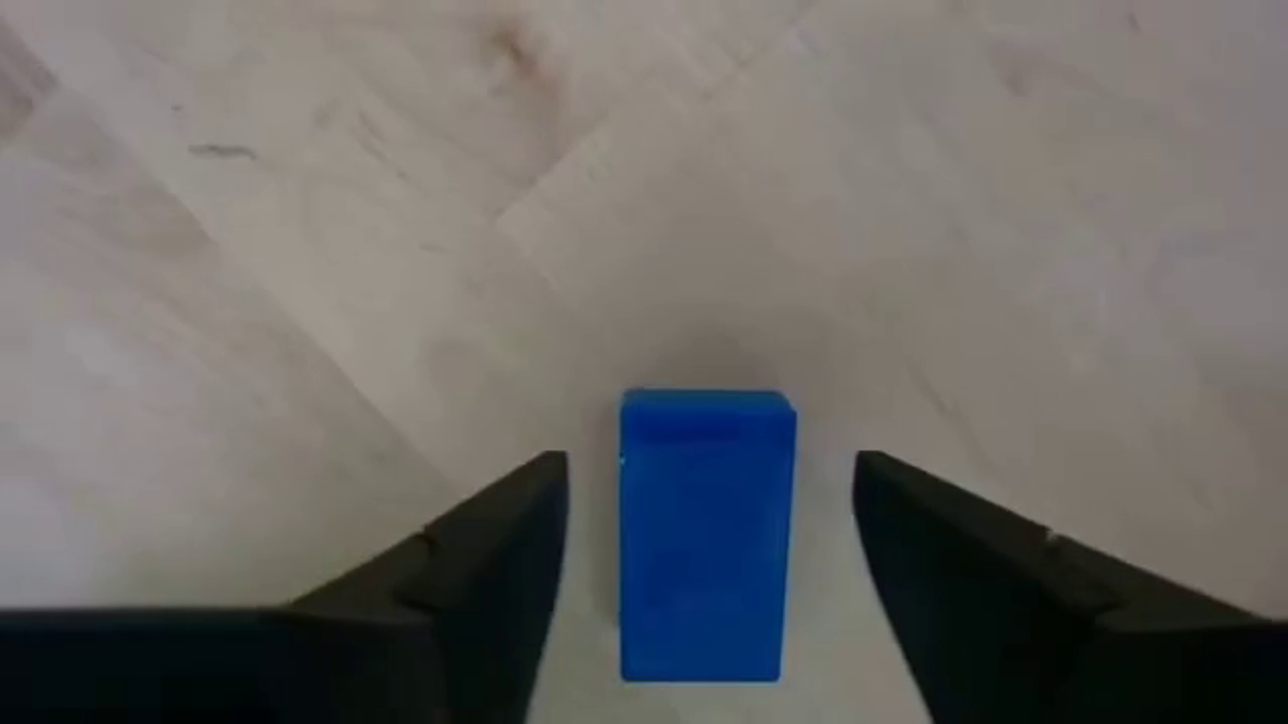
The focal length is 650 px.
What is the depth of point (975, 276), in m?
0.14
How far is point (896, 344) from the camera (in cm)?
14.0
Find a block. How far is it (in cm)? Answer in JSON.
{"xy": [709, 439], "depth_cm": 13.1}
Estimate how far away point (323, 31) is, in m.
0.13
